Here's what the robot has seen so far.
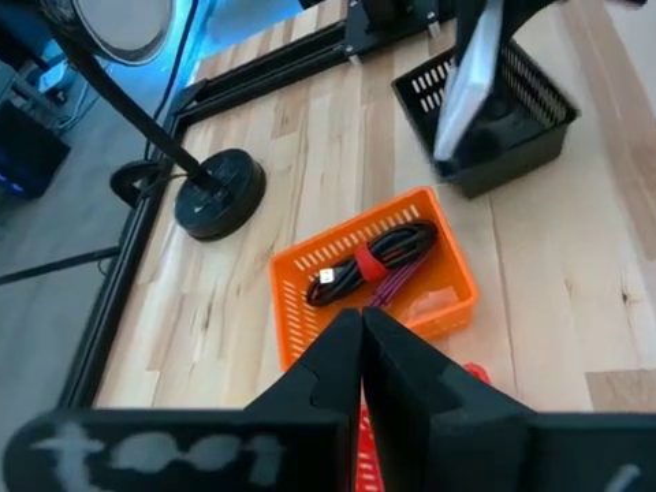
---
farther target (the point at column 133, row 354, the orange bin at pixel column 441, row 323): the point at column 133, row 354
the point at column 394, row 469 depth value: 7.6 centimeters
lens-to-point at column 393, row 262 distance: 37.1 centimeters
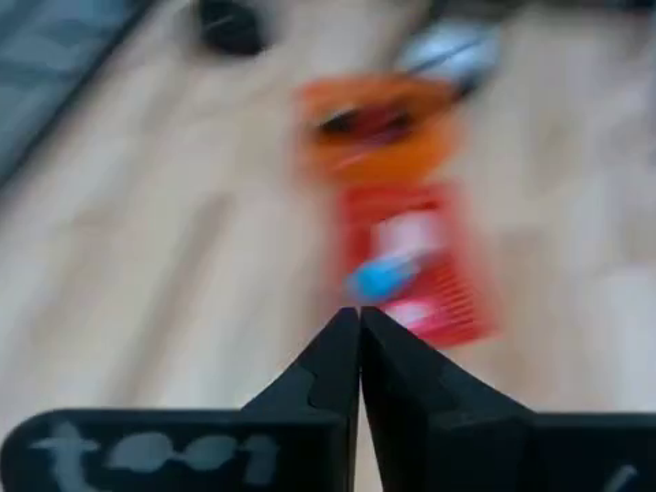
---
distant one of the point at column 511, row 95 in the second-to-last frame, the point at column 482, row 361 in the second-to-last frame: the point at column 511, row 95 in the second-to-last frame
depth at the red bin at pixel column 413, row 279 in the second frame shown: 38.8 centimeters
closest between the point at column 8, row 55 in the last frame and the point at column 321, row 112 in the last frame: the point at column 321, row 112 in the last frame
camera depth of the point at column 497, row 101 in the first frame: 45.6 centimeters
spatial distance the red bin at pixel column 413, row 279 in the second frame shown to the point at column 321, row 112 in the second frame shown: 22.6 centimeters
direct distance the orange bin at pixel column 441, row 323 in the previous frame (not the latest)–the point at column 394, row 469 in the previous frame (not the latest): 25.0 centimeters
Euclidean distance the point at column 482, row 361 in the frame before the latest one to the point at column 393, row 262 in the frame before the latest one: 10.3 centimeters
